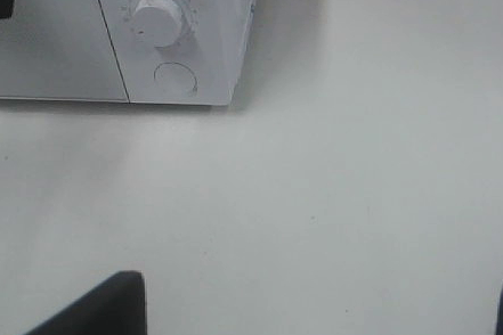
claw tip to the microwave at (191, 63) distance (cm): 40
